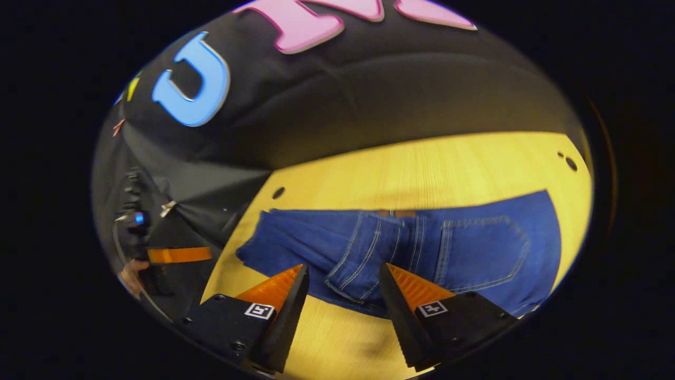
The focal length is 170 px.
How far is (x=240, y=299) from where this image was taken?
0.232 ft

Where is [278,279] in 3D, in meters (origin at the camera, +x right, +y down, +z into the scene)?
(-0.044, 0.072, 0.104)

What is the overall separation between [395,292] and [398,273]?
24 millimetres

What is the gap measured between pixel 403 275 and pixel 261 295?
9.9 centimetres

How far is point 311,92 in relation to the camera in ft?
0.83

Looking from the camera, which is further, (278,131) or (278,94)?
(278,131)

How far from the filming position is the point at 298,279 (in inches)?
4.18

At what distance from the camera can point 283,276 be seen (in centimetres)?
11.0

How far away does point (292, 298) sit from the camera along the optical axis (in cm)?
8.2

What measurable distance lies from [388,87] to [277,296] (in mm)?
330

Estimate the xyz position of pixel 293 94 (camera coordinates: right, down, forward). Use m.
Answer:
(-0.085, -0.213, 0.260)

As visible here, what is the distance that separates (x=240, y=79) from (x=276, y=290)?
37.9 centimetres

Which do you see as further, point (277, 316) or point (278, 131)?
point (278, 131)

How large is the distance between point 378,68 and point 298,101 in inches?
6.53

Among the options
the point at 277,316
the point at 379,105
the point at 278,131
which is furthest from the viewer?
the point at 278,131

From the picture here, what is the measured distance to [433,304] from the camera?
6.0 cm

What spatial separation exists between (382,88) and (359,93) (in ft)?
0.14

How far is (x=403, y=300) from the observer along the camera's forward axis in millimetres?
75

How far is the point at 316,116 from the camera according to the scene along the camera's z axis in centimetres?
30.9

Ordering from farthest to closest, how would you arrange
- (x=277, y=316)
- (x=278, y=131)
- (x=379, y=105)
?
(x=278, y=131) > (x=379, y=105) > (x=277, y=316)

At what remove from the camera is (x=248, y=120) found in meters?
0.32

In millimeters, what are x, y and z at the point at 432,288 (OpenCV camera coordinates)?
(60, 68, 79)
